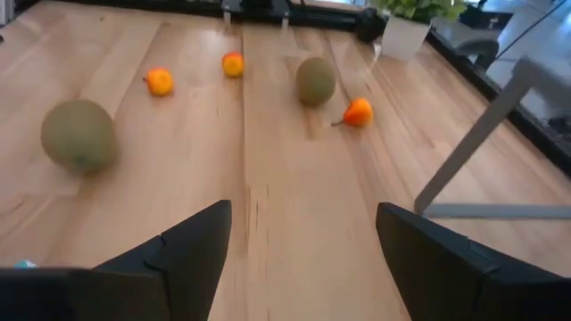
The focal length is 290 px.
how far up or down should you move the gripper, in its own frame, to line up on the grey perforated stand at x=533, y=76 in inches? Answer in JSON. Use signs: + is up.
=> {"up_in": 1.7}
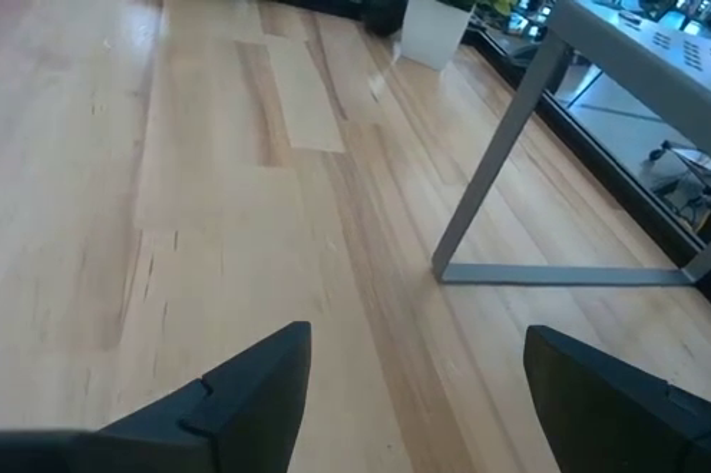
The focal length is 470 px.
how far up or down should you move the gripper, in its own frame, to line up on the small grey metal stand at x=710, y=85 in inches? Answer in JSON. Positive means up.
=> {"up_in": 2.2}
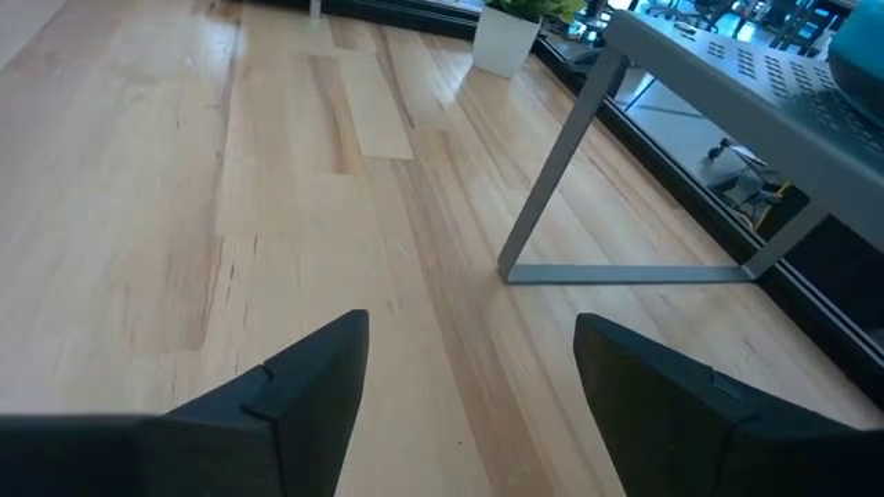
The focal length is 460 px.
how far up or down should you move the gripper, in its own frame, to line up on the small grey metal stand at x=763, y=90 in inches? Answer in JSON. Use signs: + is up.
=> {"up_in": 2.1}
